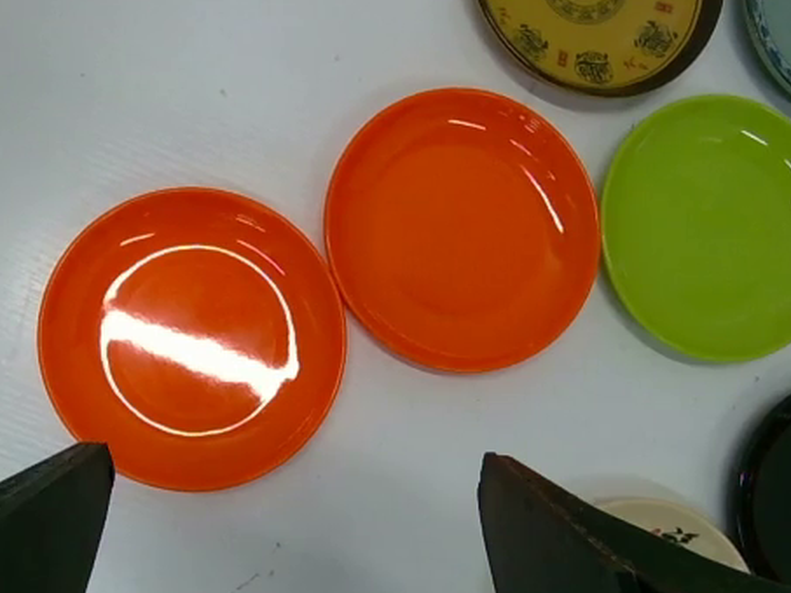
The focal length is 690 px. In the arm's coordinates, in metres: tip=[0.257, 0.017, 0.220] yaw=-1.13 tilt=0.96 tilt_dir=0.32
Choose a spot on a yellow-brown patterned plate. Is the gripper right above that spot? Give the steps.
Yellow-brown patterned plate: at (599, 28)
Where the gripper would land: (245, 446)
Offset right in the picture ≈ 0.197 m
Offset up in the picture ≈ 0.237 m
Picture right, in the arm's axes = (cos(yaw), sin(yaw)) = (cos(-1.13), sin(-1.13)) = (0.427, -0.904)
Picture up, in the arm's axes = (-sin(yaw), cos(yaw)) = (0.904, 0.427)
Move = offset right × picture right + offset up × picture up = 0.197 × (0.427, -0.904) + 0.237 × (0.904, 0.427) = (0.298, -0.077) m
Target = tip + move = (0.257, 0.017) + (0.298, -0.077) = (0.555, -0.060) m
Length of the move = √(0.298² + (-0.077)²) = 0.308 m
Lined up (within 0.02 m)? 0.308 ≥ 0.02, so no
